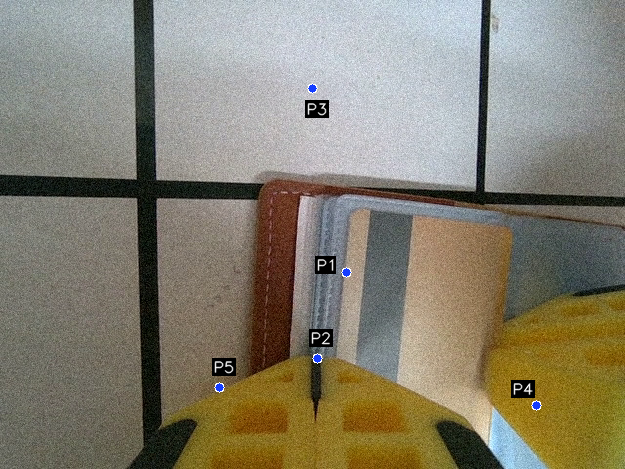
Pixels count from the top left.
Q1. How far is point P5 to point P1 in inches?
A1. 1.6

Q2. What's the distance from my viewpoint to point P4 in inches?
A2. 3.8

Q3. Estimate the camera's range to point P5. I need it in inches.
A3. 3.6

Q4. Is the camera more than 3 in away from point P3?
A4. Yes.

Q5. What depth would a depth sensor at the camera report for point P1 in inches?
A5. 3.8

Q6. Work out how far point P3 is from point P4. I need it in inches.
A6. 3.8

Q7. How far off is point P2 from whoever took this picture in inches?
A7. 3.5

